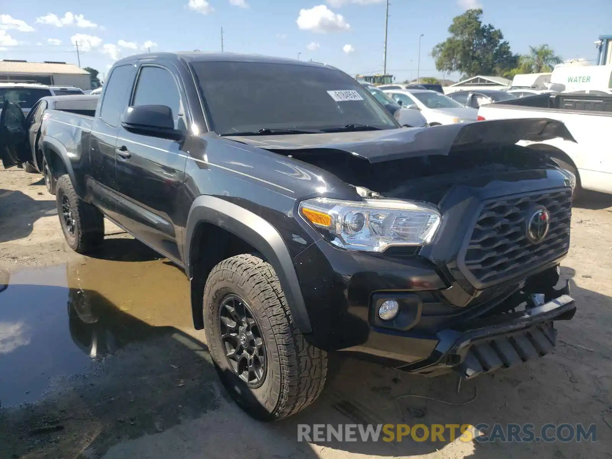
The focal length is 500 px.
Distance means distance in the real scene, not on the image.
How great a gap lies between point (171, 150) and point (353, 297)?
66.8 inches

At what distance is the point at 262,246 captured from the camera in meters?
2.37

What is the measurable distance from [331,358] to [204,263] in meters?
1.06

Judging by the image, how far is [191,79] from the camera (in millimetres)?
3266

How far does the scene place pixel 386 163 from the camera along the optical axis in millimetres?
2406

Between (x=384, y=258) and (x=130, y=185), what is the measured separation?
2.37 metres

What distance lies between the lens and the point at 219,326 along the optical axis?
2852mm

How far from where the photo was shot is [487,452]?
250 cm

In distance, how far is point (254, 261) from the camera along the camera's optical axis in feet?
8.32

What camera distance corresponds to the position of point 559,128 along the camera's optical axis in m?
2.76

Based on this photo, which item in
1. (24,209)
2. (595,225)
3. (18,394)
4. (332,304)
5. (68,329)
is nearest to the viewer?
(332,304)

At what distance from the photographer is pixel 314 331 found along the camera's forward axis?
219cm

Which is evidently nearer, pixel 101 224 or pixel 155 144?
pixel 155 144

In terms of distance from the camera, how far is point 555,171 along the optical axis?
270 cm

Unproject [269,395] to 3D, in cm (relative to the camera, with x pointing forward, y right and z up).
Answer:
(253, -18, -84)

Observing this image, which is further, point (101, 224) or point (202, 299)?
point (101, 224)

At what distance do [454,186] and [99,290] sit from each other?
11.7ft

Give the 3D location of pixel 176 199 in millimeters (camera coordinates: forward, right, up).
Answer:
(3133, -814, 188)

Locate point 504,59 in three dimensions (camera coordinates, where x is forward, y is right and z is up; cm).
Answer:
(6341, 2520, 2151)

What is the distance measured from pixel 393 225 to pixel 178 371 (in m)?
1.87

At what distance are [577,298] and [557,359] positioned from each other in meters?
1.11

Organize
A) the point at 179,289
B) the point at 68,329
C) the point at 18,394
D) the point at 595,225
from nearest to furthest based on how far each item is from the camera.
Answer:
1. the point at 18,394
2. the point at 68,329
3. the point at 179,289
4. the point at 595,225

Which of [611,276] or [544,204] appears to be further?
[611,276]
